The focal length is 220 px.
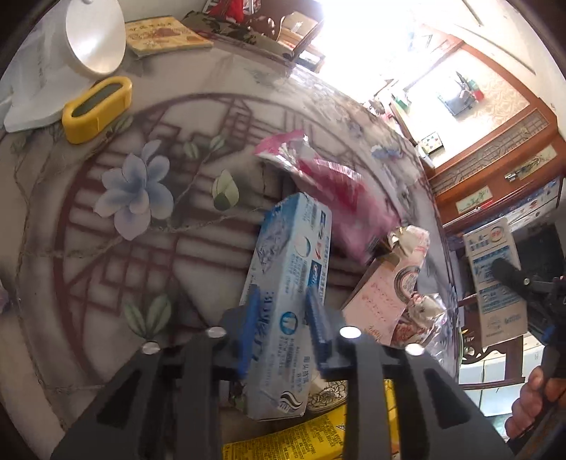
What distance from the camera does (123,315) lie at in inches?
4.30

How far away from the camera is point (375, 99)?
2640 millimetres

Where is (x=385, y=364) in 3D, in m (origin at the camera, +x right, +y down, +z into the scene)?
(0.036, 0.045, 0.062)

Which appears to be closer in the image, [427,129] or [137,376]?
[137,376]

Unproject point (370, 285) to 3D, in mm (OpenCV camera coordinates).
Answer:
(80, 42, 185)

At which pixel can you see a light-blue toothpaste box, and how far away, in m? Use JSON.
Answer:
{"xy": [288, 283], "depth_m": 0.118}

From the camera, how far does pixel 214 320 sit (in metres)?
0.140

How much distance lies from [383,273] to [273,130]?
20.7 centimetres

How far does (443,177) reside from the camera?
2.032 metres

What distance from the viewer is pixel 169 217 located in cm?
15.0

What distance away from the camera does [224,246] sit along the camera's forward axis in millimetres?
165

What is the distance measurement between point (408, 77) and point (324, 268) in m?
4.494

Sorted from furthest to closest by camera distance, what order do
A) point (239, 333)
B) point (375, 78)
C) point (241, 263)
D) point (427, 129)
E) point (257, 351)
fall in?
point (375, 78), point (427, 129), point (241, 263), point (257, 351), point (239, 333)

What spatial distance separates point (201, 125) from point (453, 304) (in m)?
0.554

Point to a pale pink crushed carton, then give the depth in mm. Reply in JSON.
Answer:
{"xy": [386, 294], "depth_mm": 182}

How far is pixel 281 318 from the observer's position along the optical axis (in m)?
0.108

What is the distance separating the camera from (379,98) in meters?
2.891

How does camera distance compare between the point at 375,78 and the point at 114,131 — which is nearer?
the point at 114,131

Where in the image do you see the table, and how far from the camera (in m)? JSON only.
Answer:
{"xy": [106, 283], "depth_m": 0.110}

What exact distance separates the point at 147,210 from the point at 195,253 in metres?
0.052
